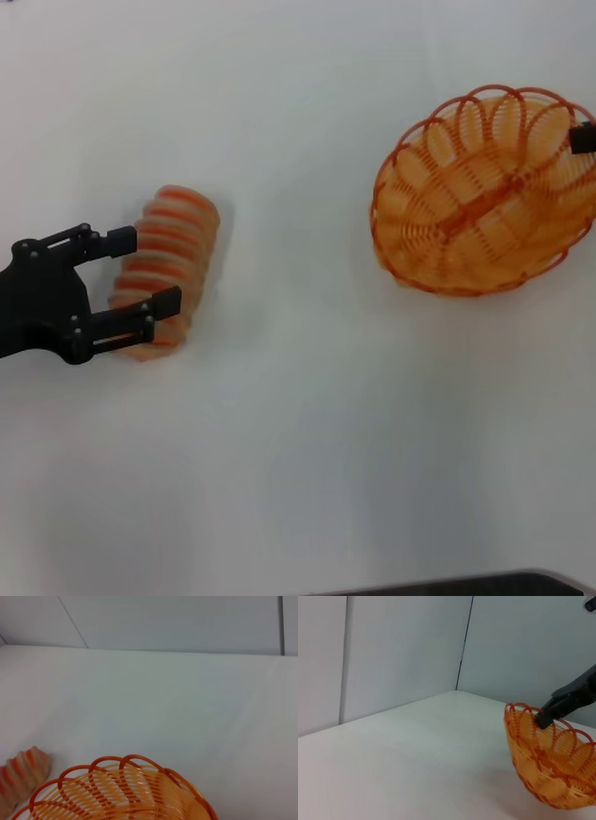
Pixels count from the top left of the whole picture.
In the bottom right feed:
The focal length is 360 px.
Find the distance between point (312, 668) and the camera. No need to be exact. about 486 mm
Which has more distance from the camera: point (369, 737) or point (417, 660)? point (417, 660)
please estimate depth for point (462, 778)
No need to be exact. about 464 mm
